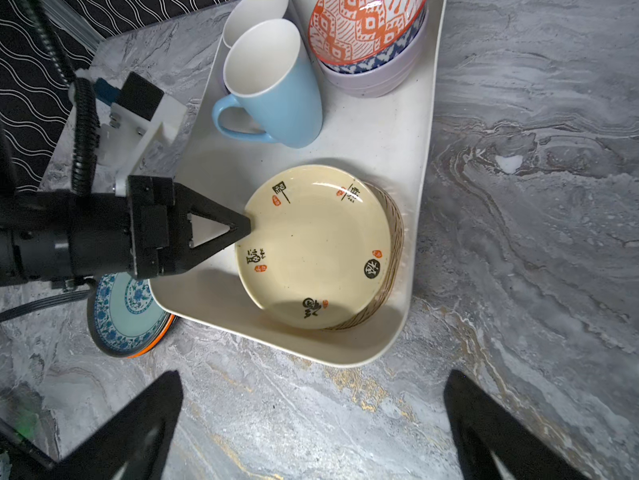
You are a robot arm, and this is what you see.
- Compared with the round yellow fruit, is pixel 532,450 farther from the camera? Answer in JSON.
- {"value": null}
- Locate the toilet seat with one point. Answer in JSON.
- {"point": null}
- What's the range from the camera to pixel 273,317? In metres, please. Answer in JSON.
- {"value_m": 0.261}
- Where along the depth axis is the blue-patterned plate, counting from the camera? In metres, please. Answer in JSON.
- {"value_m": 0.349}
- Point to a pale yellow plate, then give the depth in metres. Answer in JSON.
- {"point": [314, 249], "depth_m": 0.271}
